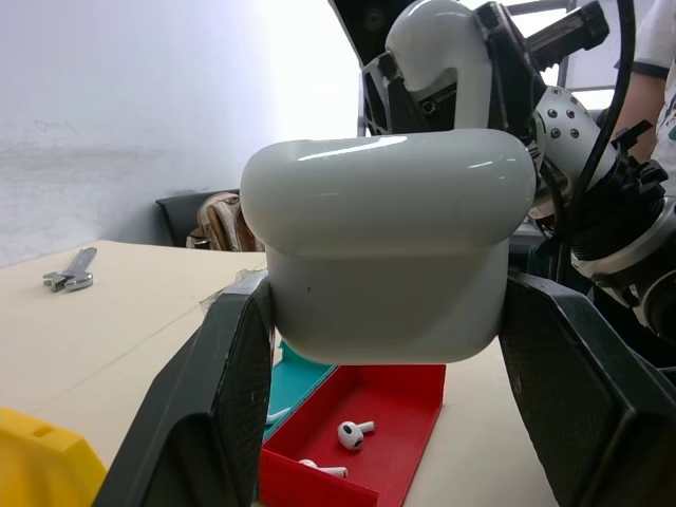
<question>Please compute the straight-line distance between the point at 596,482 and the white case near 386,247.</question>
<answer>50 mm</answer>
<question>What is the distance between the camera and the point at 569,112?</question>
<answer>228 mm</answer>
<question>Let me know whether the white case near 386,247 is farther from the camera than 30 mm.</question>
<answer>Yes</answer>
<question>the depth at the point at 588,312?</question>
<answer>70 mm</answer>
